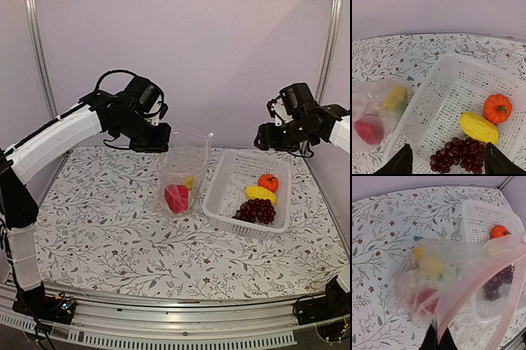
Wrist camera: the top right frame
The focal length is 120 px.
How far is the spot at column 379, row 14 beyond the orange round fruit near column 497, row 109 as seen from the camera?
15.4 centimetres

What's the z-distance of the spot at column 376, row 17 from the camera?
45.4 centimetres

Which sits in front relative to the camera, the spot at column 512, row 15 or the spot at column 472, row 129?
The spot at column 472, row 129

